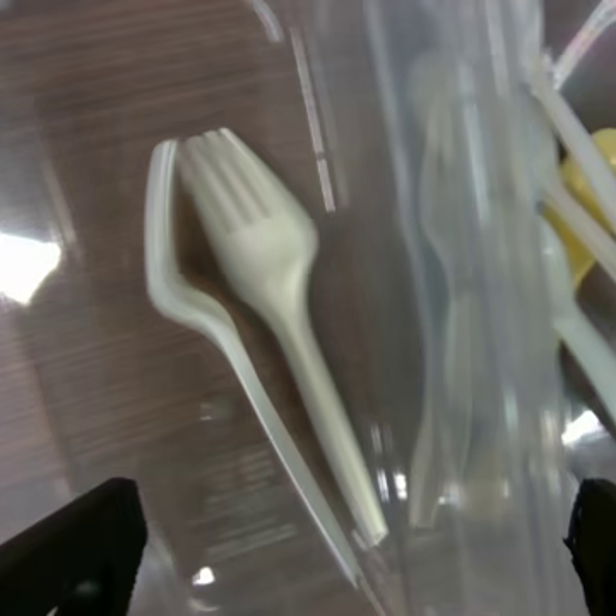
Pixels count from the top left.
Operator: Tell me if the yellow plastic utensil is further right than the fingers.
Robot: Yes
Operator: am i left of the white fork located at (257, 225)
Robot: No
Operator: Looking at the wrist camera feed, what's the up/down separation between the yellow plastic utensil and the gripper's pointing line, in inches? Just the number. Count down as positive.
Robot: -1.5
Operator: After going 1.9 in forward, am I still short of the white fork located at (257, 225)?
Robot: Yes
